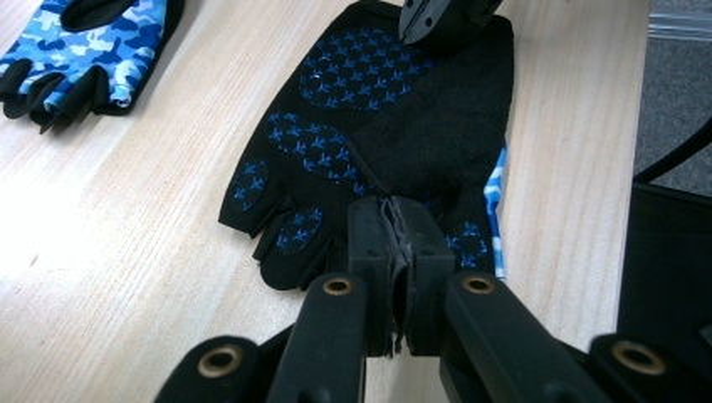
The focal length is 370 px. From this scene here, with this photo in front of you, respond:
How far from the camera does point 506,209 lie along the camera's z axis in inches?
4.54

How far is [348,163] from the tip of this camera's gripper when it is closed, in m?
0.02

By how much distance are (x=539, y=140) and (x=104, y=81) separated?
0.601 feet

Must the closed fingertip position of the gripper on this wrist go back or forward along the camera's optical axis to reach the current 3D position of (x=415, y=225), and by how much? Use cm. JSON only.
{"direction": "back", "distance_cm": 3.3}

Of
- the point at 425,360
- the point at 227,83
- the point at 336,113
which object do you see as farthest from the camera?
the point at 227,83

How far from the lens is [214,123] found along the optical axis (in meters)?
0.15

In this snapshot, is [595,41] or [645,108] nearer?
[595,41]

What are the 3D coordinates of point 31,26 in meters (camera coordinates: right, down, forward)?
(-0.171, -0.093, 0.191)

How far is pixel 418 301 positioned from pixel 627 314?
17.9 centimetres

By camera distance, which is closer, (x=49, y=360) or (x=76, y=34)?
(x=49, y=360)

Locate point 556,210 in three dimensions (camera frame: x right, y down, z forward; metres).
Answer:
(0.062, 0.003, 0.112)

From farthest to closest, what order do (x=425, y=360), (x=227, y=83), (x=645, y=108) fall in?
(x=645, y=108) → (x=227, y=83) → (x=425, y=360)

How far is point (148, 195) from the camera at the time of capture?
0.14 metres

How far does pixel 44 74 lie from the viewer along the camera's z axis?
17.1 centimetres

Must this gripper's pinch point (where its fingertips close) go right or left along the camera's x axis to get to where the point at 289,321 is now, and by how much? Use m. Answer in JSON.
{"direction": "left", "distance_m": 0.030}

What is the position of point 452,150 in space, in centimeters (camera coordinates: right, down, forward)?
(3.0, -1.6, 11.2)

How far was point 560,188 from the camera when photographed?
11.5cm

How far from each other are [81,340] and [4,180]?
0.301ft

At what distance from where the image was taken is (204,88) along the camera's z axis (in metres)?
0.16

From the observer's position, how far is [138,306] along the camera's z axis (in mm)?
122

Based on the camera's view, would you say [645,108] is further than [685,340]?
Yes

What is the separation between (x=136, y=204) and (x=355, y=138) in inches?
3.55

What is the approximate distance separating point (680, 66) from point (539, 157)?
1.04 meters

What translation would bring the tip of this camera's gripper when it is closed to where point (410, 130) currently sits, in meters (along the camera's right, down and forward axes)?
(0.008, -0.030, 0.004)

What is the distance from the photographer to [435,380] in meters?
0.10

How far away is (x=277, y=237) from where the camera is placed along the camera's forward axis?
0.12 m
